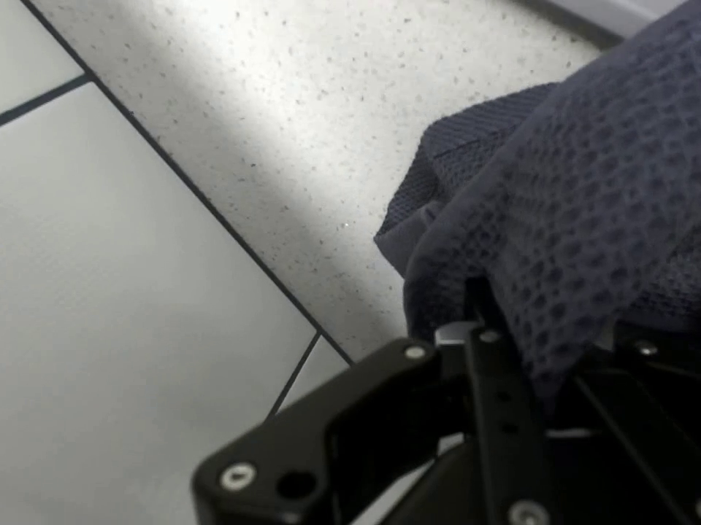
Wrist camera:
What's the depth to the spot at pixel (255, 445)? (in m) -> 0.091 m
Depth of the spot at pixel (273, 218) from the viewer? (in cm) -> 31.7 cm
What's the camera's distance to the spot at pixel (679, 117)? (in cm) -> 10.0 cm
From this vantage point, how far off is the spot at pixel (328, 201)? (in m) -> 0.293 m
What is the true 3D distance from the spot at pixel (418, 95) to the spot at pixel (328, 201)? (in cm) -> 8.3 cm
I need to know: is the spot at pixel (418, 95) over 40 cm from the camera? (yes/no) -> No
